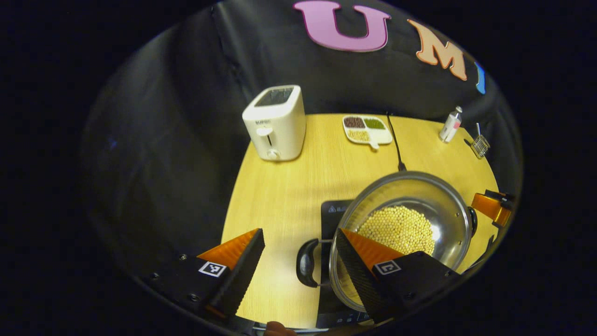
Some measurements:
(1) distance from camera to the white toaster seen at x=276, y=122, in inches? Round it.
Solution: 12 in
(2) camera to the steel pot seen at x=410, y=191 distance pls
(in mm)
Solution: 229 mm
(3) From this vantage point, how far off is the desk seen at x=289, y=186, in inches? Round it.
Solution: 14 in
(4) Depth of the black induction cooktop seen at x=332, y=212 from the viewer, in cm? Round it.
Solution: 27 cm
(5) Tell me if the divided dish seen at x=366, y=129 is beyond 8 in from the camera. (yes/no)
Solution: yes
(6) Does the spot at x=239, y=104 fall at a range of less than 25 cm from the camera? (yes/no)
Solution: no
